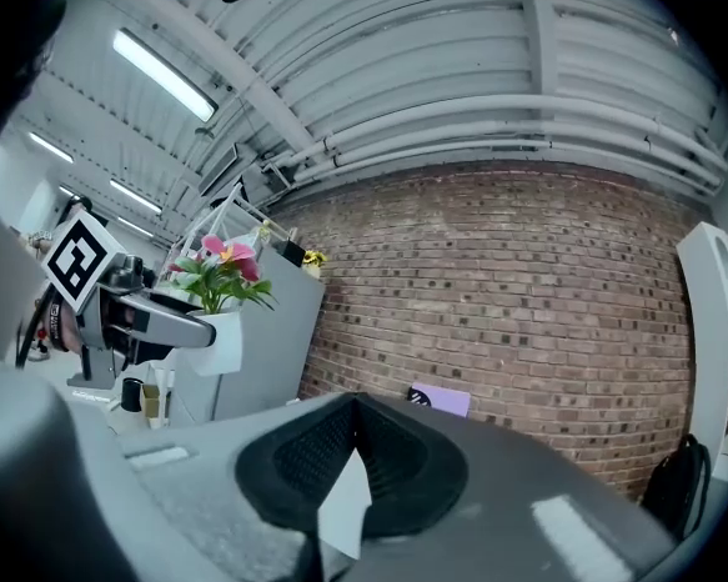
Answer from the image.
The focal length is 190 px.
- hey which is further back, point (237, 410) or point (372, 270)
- Point (372, 270).
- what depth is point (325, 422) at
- Approx. 7.4cm.
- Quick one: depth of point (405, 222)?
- Approx. 118.4cm.
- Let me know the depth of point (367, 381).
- Approx. 91.6cm.
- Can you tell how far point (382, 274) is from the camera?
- Approx. 111.6cm.
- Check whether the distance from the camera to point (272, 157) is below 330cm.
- Yes.
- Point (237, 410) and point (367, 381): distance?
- Approx. 63.9cm.
